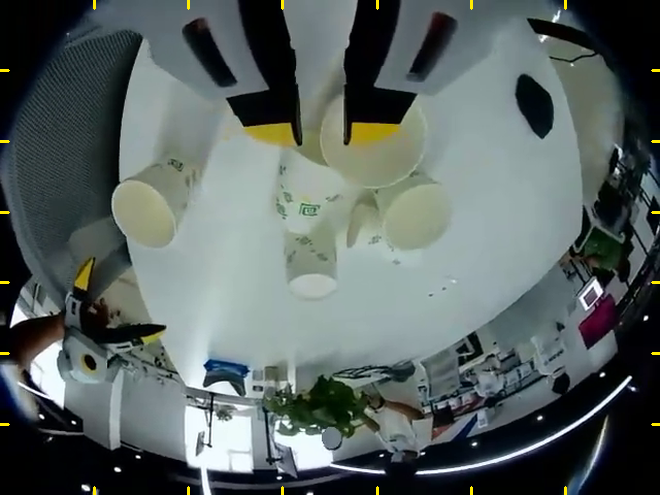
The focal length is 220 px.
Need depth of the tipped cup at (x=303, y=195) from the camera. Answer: roughly 7.0 inches
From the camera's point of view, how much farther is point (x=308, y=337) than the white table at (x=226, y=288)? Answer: roughly 7.1 inches
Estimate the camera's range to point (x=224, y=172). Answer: roughly 8.3 inches
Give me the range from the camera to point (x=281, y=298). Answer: roughly 15.4 inches
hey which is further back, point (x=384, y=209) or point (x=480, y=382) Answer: point (x=480, y=382)
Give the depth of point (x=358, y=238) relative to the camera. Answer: roughly 9.0 inches
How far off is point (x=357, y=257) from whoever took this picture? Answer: roughly 13.0 inches
